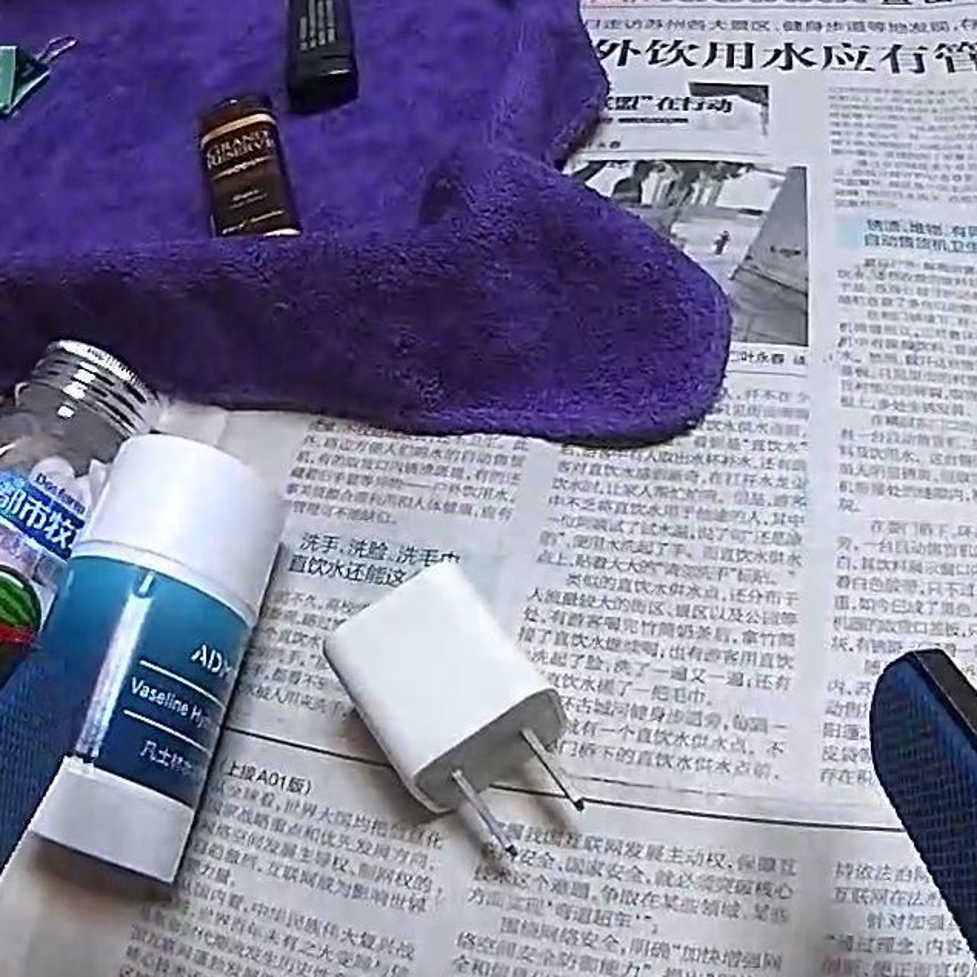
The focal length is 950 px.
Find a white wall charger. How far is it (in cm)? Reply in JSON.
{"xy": [443, 688], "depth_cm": 13.7}
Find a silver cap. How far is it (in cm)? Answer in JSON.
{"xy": [90, 379], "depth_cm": 19.0}
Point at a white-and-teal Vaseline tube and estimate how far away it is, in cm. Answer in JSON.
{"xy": [160, 654], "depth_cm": 14.4}
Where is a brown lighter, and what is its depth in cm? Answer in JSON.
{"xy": [243, 163], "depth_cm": 24.8}
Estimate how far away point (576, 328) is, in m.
0.190
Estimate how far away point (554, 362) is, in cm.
19.1
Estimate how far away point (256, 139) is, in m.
0.255
